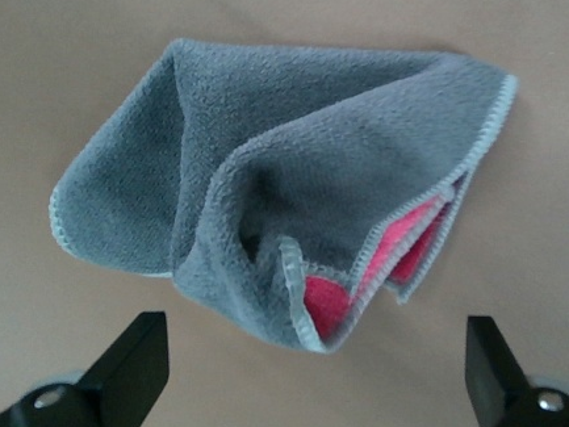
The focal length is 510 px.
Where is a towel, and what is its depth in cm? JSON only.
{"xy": [287, 180], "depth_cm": 17.2}
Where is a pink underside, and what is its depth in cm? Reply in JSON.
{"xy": [327, 298], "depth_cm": 20.1}
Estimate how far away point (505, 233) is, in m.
0.218
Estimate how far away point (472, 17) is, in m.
0.202
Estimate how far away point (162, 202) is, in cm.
22.9
